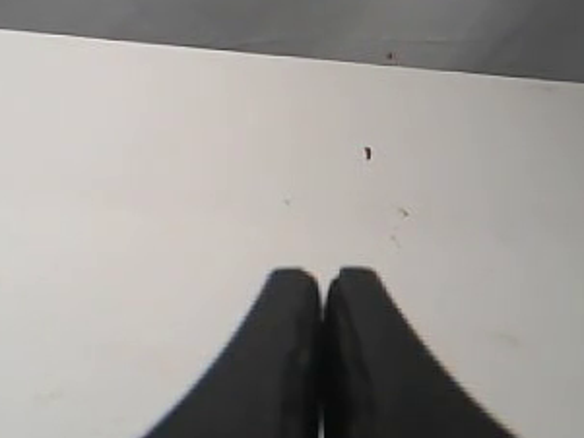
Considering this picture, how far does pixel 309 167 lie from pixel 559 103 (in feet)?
0.689

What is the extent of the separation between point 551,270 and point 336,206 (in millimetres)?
117

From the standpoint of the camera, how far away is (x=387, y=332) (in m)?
0.099

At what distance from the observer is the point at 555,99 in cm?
66.4

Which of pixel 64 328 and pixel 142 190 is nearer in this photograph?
pixel 64 328

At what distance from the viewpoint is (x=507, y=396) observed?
0.410 metres

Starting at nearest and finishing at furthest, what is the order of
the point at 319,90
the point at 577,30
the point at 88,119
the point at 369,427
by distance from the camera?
the point at 369,427, the point at 88,119, the point at 319,90, the point at 577,30

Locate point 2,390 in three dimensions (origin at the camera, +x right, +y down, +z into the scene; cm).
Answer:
(-11.3, 6.7, 38.8)

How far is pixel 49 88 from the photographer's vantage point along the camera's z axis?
2.012 ft

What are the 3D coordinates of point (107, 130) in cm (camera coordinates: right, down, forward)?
(-11.1, -5.3, 57.3)

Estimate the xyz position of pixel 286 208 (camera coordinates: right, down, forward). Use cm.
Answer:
(-0.3, -0.6, 51.8)

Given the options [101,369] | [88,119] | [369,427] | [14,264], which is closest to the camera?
[369,427]

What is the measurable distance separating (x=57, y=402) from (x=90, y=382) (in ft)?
0.052

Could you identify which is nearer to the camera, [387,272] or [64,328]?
[64,328]

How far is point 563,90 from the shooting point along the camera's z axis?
678 mm

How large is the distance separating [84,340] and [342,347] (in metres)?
0.336

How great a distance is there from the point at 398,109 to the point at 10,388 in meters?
0.332

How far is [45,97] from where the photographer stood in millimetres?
603

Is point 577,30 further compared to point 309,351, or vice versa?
point 577,30

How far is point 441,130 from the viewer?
1.998ft

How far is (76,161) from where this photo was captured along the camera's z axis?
0.540 meters

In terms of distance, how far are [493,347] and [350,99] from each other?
249mm

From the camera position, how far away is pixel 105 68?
64.5cm
